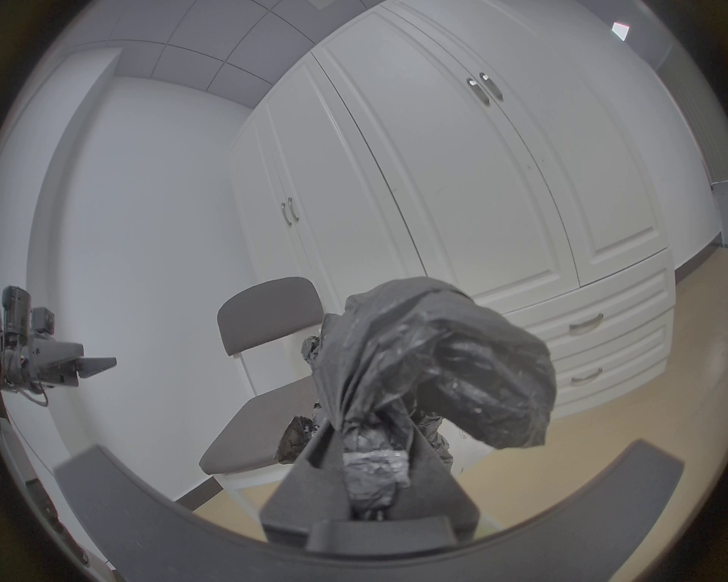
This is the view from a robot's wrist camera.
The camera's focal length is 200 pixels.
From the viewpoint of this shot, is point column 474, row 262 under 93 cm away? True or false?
true
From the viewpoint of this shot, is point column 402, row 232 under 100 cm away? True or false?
true
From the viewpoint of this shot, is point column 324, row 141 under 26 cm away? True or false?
false
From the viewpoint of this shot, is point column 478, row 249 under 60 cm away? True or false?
true
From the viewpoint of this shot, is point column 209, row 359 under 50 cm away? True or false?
false
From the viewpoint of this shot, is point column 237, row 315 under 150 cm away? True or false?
true
